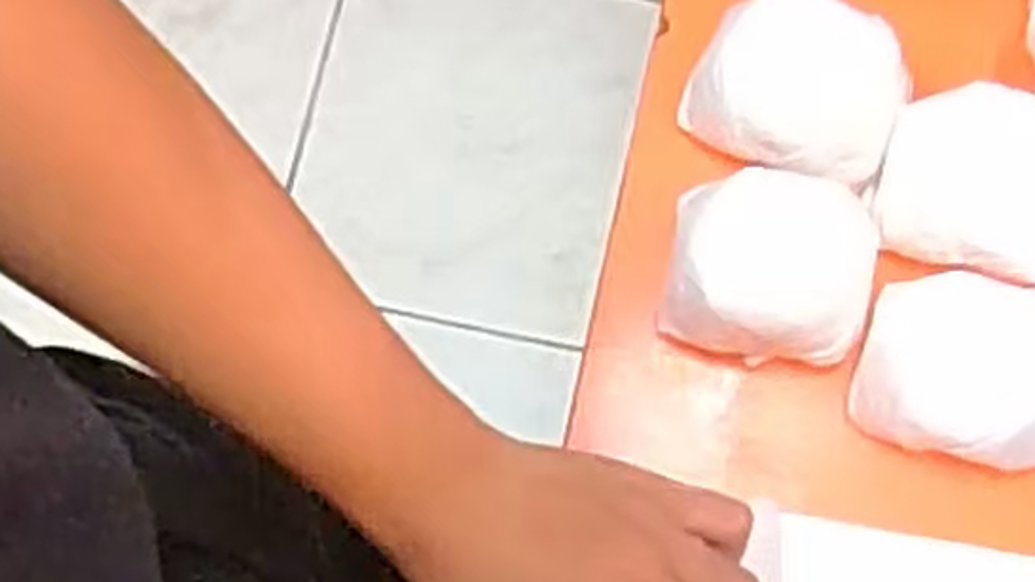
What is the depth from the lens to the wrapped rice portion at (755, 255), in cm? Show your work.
Edges: (668, 263), (876, 263)
True span across the line of sight ≈ 8.8 cm
Span in the image = 876 - 668 = 208 px
Focal length ≈ 1380 px
Depth = focal length · true span / span in the image = 1380 · 8.8 / 208 = 58.4 cm
